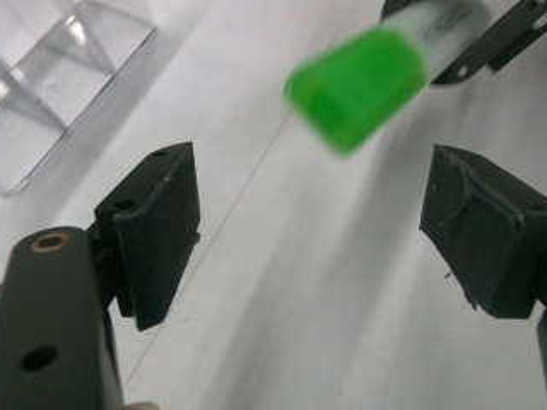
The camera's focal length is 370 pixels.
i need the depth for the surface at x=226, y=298 16.0cm
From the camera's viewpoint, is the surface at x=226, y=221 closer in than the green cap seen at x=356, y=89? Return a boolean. false
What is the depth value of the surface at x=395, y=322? 15.3cm
